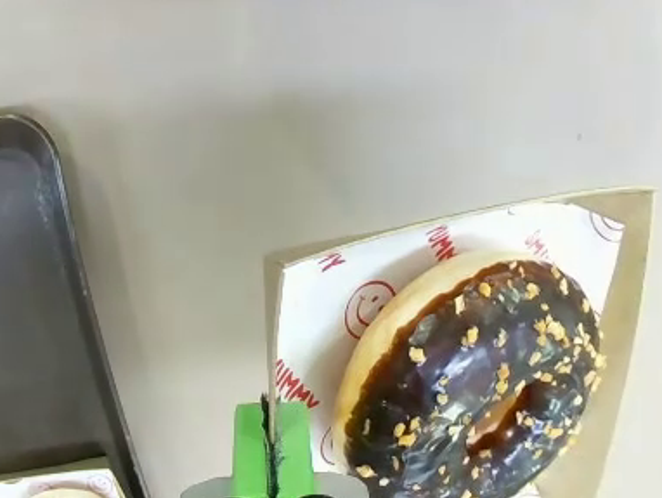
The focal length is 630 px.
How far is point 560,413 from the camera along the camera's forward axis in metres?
0.163

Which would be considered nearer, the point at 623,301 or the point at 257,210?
the point at 623,301

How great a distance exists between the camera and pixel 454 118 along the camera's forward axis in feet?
1.252

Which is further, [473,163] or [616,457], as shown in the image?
[616,457]

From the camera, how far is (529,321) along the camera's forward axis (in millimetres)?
152

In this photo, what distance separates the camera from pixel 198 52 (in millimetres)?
345

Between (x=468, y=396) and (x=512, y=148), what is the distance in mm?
279

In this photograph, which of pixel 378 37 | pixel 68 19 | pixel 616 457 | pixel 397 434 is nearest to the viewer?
pixel 397 434

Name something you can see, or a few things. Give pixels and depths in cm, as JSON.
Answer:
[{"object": "donut", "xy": [472, 389], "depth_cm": 14.7}]

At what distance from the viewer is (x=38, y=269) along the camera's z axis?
0.354 metres

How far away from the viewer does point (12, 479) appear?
356 millimetres

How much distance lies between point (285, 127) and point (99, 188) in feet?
0.380

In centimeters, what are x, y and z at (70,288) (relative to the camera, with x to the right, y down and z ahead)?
(-15.9, 2.5, 36.0)

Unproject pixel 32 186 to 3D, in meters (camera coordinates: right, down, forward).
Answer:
(-0.176, -0.037, 0.341)

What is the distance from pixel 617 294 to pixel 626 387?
0.334m

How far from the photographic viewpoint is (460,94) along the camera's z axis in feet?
1.241

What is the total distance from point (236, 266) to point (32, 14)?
0.646ft

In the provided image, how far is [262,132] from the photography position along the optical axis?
36.3cm
